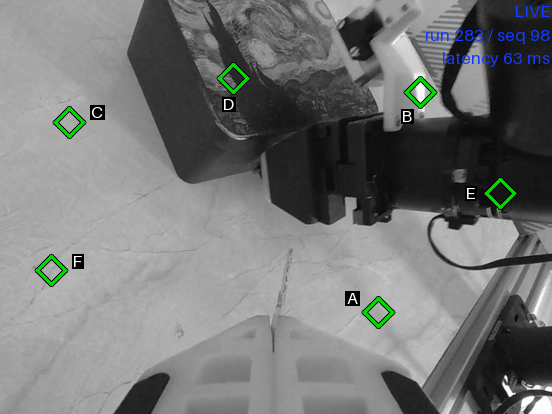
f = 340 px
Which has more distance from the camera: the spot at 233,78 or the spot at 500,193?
The spot at 233,78.
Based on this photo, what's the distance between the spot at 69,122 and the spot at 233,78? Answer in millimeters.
112 millimeters.
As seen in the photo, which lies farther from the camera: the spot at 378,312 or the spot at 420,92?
The spot at 378,312.
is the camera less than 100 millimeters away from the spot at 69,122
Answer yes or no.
No.
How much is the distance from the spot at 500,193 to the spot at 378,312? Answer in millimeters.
193 millimeters.
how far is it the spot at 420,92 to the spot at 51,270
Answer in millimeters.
226 millimeters.
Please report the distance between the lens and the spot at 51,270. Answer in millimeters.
186 millimeters.
